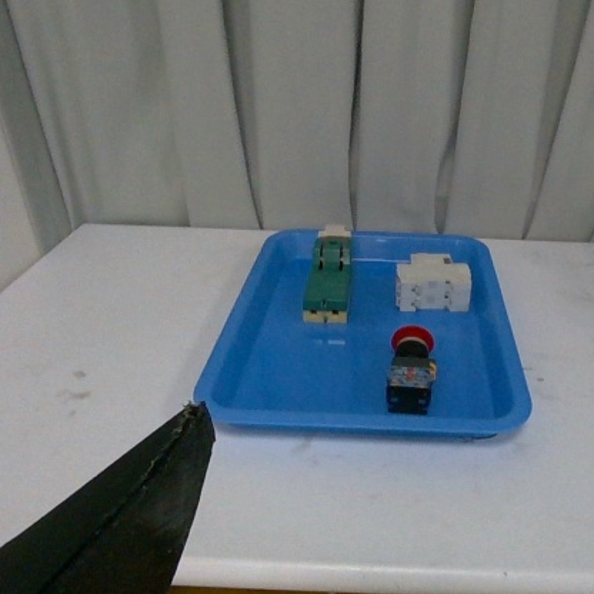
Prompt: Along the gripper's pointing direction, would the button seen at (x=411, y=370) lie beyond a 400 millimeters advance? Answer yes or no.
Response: No

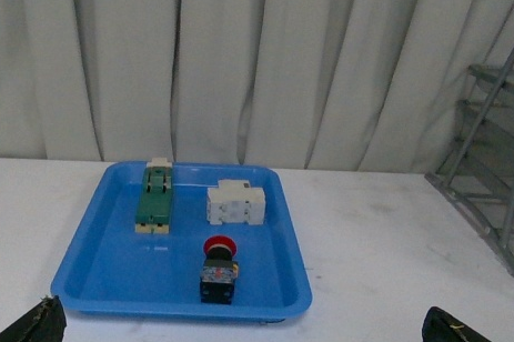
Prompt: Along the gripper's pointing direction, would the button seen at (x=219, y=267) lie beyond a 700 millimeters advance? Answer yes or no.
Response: No

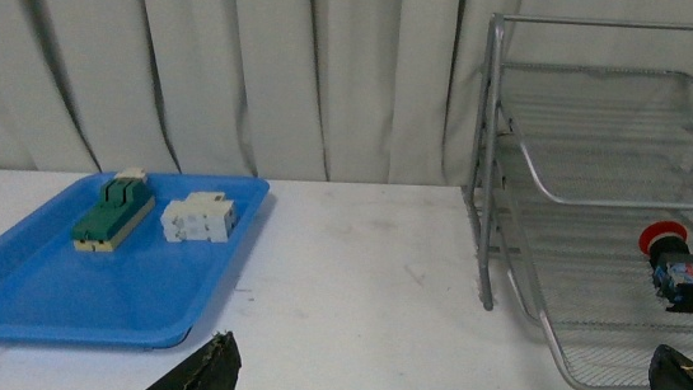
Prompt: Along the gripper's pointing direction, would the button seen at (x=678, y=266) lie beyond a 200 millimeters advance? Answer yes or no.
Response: Yes

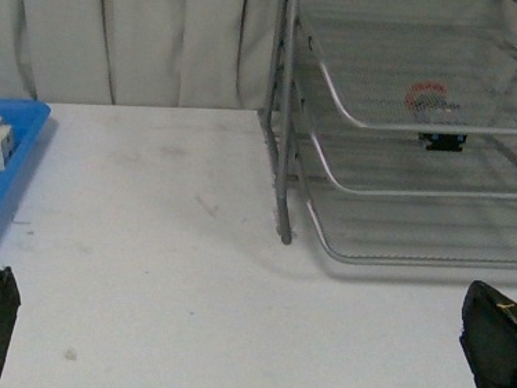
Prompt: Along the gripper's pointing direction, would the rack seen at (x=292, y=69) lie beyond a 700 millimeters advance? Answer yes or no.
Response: No

